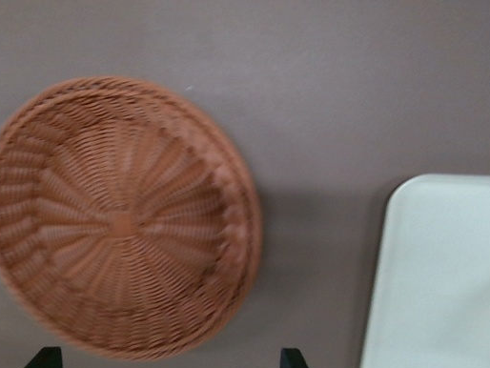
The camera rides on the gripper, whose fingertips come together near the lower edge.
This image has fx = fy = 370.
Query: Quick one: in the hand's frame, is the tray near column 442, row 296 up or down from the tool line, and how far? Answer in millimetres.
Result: Down: 51 millimetres
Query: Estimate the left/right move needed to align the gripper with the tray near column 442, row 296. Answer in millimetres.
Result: Right: 268 millimetres
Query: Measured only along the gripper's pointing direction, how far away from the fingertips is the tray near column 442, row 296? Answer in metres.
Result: Roughly 0.217 metres
